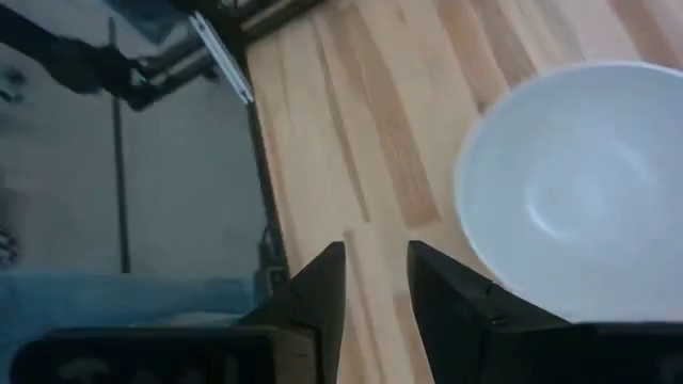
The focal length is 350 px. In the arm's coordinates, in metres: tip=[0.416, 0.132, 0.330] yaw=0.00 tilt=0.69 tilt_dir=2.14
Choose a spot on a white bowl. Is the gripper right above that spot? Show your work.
White bowl: at (570, 170)
Where the gripper would land: (465, 263)
Offset right in the picture ~ 0.103 m
Offset up in the picture ~ 0.081 m
Picture right, in the arm's axes = (cos(yaw), sin(yaw)) = (cos(0.00), sin(0.00)) = (1.000, 0.000)
Picture up, in the arm's axes = (-sin(yaw), cos(yaw)) = (0.000, 1.000)
Move = offset right * picture right + offset up * picture up = 0.103 * (1.000, 0.000) + 0.081 * (0.000, 1.000) = (0.103, 0.081) m
Goal = tip + move = (0.416, 0.132) + (0.103, 0.081) = (0.519, 0.213) m
Length of the move = sqrt(0.103**2 + 0.081**2) = 0.131 m
Lined up (within 0.02 m)? 0.131 >= 0.02, so no
